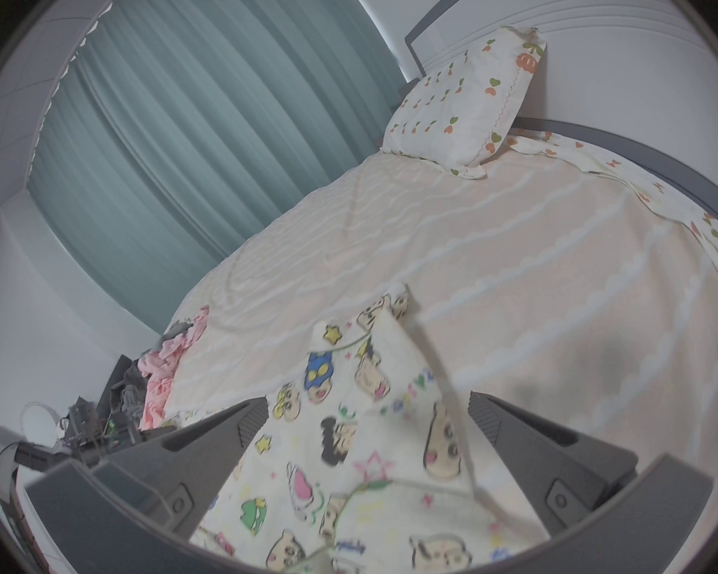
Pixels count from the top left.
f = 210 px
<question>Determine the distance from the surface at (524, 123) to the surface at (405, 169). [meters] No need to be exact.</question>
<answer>0.37</answer>
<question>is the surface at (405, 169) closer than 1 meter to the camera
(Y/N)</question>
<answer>Y.</answer>
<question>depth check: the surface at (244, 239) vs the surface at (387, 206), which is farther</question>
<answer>surface at (244, 239)</answer>
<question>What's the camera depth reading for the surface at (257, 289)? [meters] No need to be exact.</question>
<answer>0.53</answer>
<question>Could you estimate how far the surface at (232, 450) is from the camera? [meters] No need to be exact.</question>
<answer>0.06</answer>
